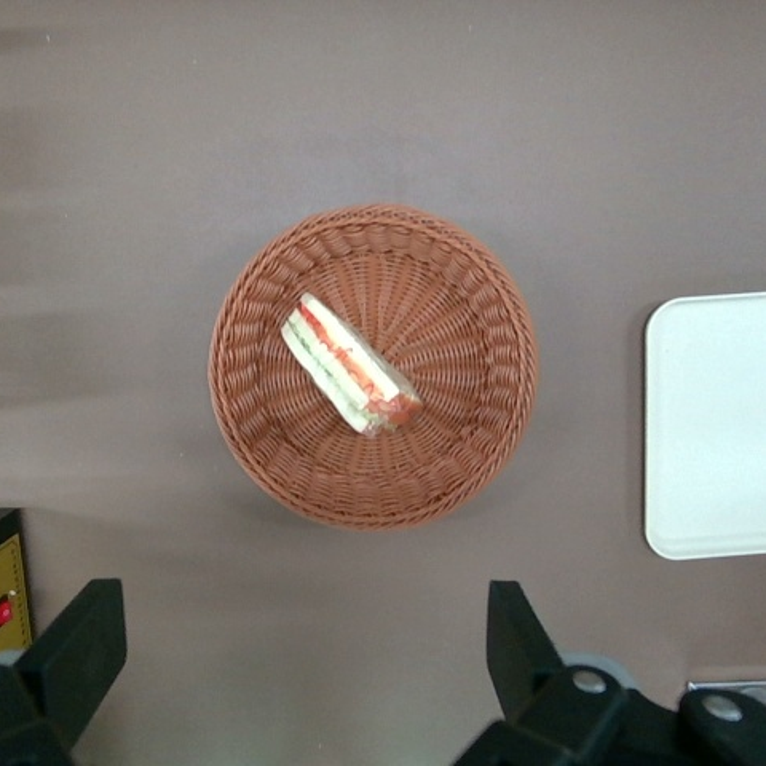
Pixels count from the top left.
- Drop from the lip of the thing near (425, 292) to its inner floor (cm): 4.6
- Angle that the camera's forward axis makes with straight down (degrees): 8
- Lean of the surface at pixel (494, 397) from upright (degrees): 36
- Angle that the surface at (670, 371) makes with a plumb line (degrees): 88
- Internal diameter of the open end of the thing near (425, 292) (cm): 27.4
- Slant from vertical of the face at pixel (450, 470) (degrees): 41
